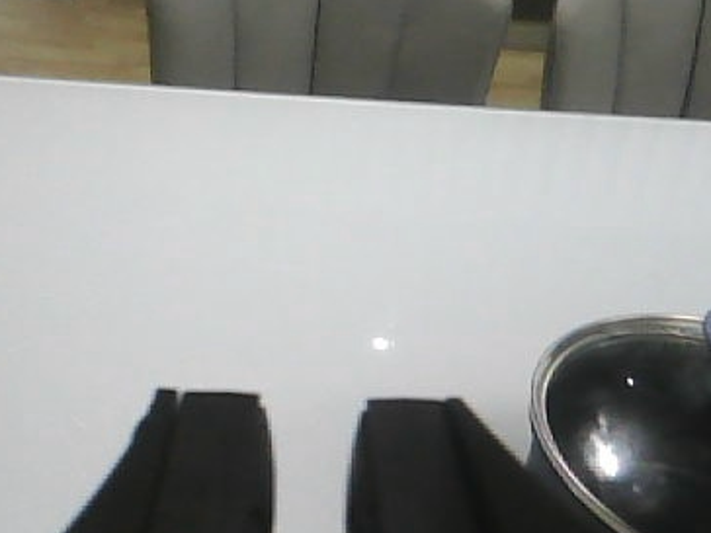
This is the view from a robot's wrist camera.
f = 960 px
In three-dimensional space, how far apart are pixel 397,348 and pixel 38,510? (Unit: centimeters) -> 22.7 centimeters
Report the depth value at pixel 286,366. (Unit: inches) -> 21.6 inches
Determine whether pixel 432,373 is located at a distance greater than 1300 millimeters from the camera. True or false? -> False
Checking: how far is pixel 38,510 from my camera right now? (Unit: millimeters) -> 441 millimeters
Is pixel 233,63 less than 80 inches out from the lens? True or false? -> True
